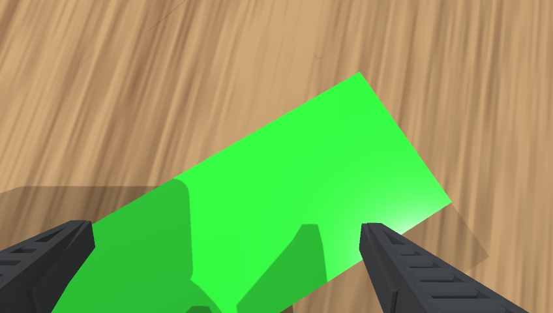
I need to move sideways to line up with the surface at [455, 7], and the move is 10.4 centimetres to the right.
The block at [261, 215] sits 3.5 centimetres from the gripper's fingertips.
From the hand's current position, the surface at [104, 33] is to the left.
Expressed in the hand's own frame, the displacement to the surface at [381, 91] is 6.4 centimetres to the right, 2.2 centimetres up and 9.0 centimetres forward.
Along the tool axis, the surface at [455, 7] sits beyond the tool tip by 11.4 centimetres.
